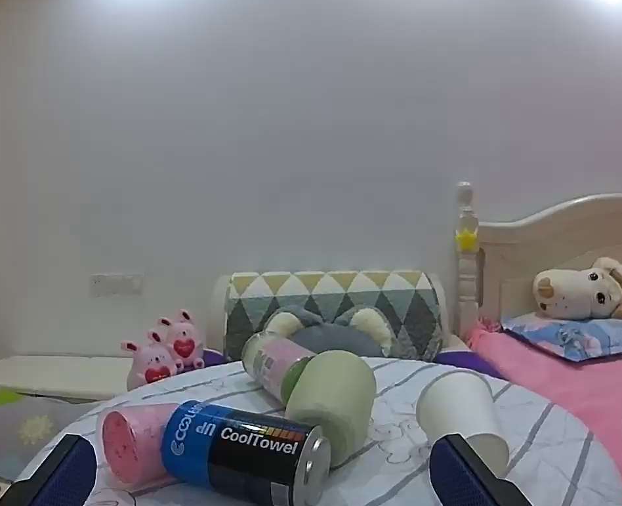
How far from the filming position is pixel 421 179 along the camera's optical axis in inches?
53.18

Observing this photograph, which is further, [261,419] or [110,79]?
[110,79]

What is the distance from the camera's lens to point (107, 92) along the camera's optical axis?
139.8cm

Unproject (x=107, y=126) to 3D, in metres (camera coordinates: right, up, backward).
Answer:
(-0.774, 0.531, -1.403)

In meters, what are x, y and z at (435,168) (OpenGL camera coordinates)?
(0.435, 0.300, -1.346)

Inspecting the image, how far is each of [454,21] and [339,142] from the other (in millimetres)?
712

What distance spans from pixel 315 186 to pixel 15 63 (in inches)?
62.39

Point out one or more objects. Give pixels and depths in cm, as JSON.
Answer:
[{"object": "pink roll", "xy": [130, 438], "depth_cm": 24.0}, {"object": "small pink-labelled bottle", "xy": [275, 361], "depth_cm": 42.6}, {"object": "green cylinder", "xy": [331, 407], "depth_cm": 29.2}]

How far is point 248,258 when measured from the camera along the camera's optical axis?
1.39 m

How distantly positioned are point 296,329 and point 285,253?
1.189 ft

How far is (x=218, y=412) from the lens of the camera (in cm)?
26.7

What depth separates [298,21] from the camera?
4.436 ft

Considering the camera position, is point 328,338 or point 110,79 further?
point 110,79

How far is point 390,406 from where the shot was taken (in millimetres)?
416

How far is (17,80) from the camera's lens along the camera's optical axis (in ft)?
4.66

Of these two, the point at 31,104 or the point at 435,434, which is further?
the point at 31,104

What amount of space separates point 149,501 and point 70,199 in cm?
152.2

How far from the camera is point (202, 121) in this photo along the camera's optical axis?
54.41 inches
